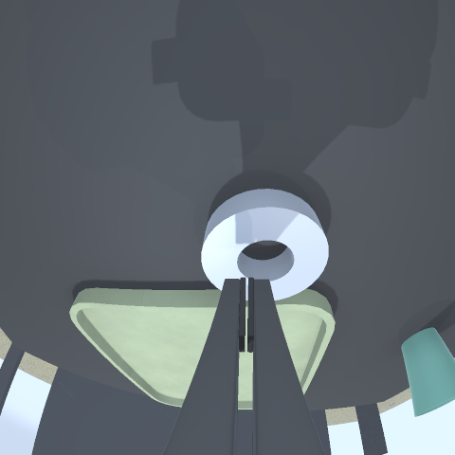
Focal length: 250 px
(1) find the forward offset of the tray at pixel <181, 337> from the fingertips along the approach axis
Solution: roughly 3.1 cm
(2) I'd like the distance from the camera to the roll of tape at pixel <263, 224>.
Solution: roughly 12.3 cm
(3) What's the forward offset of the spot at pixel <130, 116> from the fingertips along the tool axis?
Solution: roughly 4.5 cm
